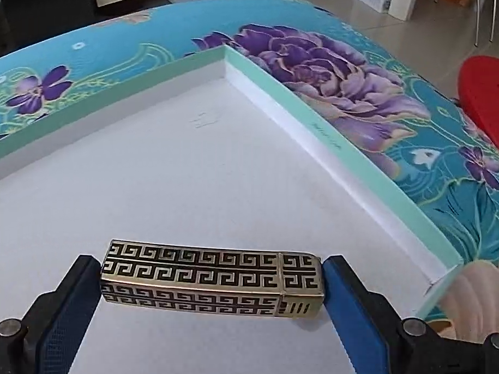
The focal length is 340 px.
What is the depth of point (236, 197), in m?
0.202
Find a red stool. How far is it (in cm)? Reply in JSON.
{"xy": [489, 97], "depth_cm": 27.4}
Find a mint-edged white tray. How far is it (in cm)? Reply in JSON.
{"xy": [198, 152], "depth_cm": 22.4}
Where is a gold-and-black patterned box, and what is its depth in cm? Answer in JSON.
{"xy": [232, 282], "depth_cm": 10.6}
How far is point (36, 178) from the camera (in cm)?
21.4
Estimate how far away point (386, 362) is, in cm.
6.1
